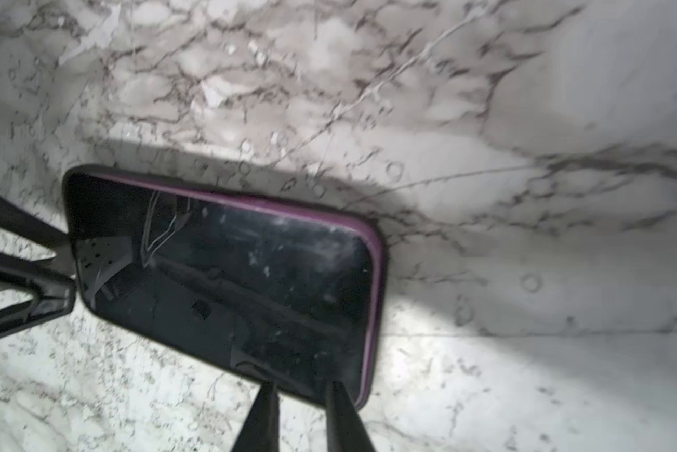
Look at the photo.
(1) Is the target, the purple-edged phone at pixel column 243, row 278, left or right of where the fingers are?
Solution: Left
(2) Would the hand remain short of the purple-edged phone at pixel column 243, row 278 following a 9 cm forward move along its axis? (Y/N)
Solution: N
